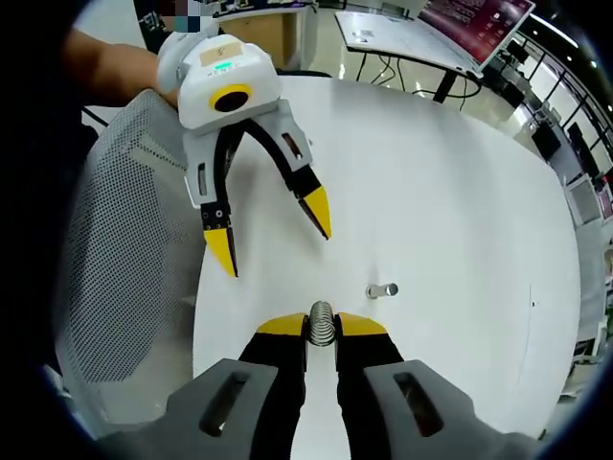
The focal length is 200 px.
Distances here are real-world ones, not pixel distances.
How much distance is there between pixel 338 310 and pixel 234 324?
0.118 meters

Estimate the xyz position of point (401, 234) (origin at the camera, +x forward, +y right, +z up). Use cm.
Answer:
(24.1, 11.1, -1.0)

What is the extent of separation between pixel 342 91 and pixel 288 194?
271 mm

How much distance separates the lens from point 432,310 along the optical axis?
0.205 m

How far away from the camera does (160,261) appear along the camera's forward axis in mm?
212

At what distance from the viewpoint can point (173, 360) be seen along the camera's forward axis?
18.9 cm

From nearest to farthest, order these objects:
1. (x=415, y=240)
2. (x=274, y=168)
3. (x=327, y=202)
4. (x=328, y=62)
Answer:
(x=327, y=202), (x=415, y=240), (x=274, y=168), (x=328, y=62)

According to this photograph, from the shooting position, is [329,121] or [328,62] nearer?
[329,121]

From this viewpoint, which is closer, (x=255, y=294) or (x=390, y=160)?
(x=255, y=294)

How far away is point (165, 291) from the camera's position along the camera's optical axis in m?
0.213

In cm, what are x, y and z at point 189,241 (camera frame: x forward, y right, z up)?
(26.7, -19.0, -2.4)

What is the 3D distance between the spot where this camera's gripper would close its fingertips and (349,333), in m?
0.045

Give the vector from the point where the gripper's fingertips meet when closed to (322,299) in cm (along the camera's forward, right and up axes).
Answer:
(8.5, 0.4, -1.8)

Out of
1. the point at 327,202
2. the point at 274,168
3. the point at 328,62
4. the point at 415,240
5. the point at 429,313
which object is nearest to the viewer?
the point at 327,202

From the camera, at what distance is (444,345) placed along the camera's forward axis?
0.187m

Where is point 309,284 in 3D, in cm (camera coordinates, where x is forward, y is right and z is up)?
(21.7, -0.5, -6.3)

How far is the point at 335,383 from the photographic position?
0.571 ft

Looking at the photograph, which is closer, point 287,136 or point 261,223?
point 287,136

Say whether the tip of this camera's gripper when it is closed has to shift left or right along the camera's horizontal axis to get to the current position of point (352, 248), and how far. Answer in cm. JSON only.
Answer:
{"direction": "right", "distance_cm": 4.1}

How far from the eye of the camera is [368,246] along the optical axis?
0.234 metres

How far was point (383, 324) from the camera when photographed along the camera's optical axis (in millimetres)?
201

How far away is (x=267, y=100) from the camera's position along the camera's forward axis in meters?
0.097

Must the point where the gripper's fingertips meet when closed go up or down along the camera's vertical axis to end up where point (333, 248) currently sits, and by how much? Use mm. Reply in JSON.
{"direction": "up", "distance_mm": 36}

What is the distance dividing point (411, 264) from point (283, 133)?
203 mm

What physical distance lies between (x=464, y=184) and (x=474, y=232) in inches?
3.50

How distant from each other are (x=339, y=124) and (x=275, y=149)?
20.3cm

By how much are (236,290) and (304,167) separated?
0.505 ft
